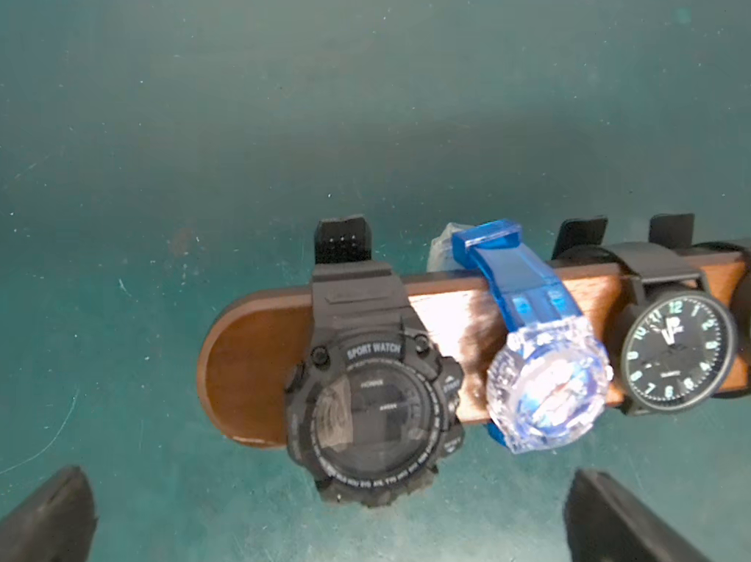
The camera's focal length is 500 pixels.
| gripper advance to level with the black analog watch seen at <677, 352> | 59 millimeters |
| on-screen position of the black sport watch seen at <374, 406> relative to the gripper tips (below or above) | above |
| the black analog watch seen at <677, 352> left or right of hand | right |
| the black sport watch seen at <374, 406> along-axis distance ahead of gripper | 36 millimeters |
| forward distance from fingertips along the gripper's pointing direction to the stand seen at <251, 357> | 59 millimeters |
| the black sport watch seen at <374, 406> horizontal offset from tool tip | 12 millimeters right |
